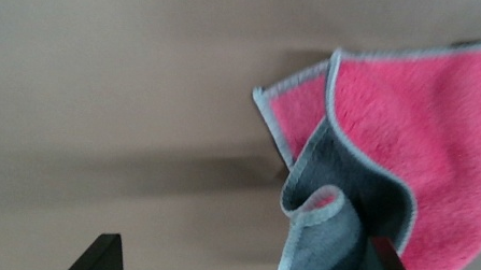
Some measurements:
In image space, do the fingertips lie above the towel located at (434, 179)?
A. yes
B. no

B.

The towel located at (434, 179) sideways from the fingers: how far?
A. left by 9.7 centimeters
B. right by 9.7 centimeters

B.

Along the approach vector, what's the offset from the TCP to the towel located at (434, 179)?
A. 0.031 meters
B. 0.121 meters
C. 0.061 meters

C.

